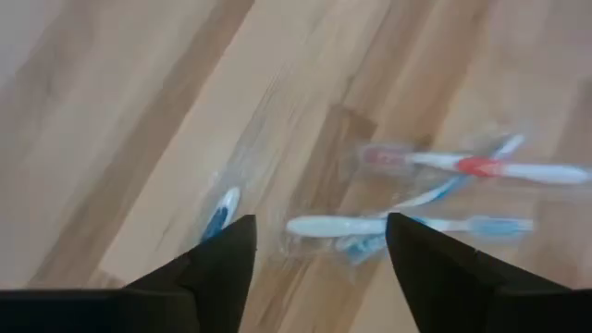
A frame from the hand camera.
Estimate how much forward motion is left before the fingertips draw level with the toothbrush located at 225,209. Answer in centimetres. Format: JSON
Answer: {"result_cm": 9.3}
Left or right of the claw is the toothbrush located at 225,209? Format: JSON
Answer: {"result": "left"}
